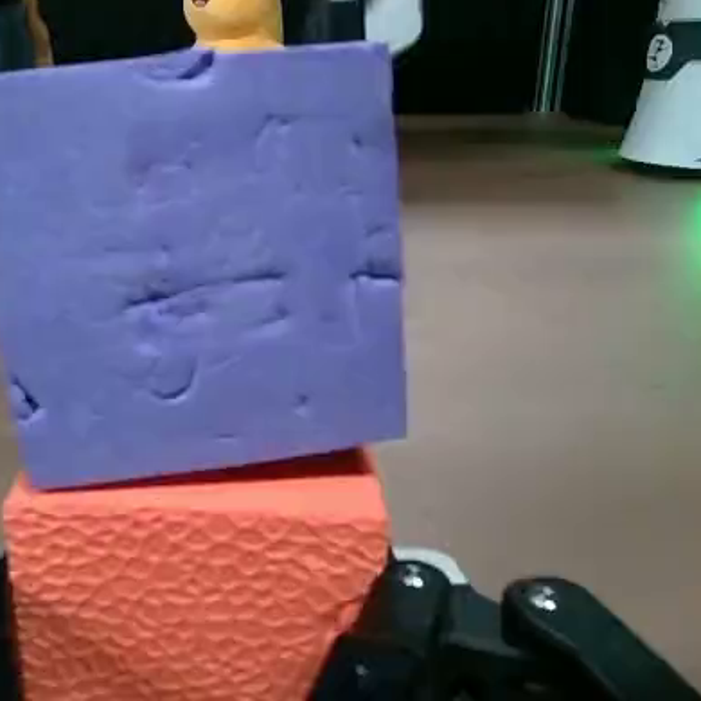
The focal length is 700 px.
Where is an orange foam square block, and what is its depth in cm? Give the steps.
Pixel: (196, 568)
Endpoints: (14, 596), (380, 572)
Size in pixels = sqrt((380 - 14)^2 + (596 - 572)^2) = 367 px
Physical size ≈ 5.5 cm
Distance = focal length * physical size / size in pixels = 700 * 5.5 / 367 = 10.5 cm
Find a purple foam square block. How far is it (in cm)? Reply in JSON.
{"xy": [196, 308], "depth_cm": 9.2}
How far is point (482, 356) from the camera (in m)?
0.300
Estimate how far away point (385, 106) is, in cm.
9.0
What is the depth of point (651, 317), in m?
0.343
